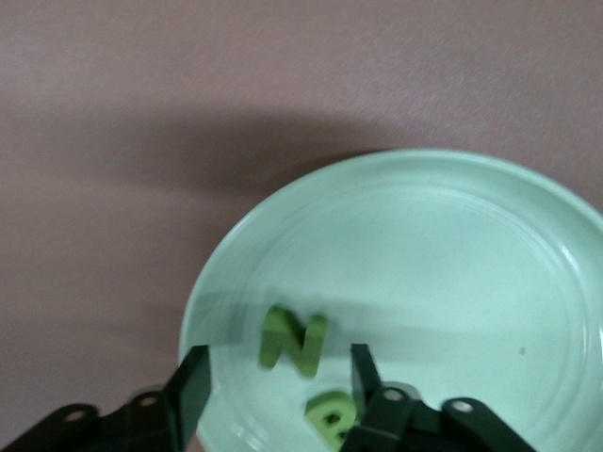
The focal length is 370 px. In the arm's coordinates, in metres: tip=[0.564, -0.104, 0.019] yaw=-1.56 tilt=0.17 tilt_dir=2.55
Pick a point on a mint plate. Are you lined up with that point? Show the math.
Mint plate: pixel (490, 282)
Where the gripper would land: (282, 347)
Error right in the image: about 0.094 m
Error up in the image: about 0.032 m
Image right, in the arm's axes = (cos(yaw), sin(yaw)) = (cos(-1.56), sin(-1.56)) = (0.011, -1.000)
Image up, in the arm's axes = (-sin(yaw), cos(yaw)) = (1.000, 0.011)
Move = error right * image right + error up * image up = 0.094 * (0.011, -1.000) + 0.032 * (1.000, 0.011) = (0.033, -0.094) m
Target = tip + move = (0.564, -0.104) + (0.033, -0.094) = (0.597, -0.198) m
Length of the move = sqrt(0.033^2 + (-0.094)^2) = 0.100 m
Lined up (within 0.02 m)? 0.100 >= 0.02, so no
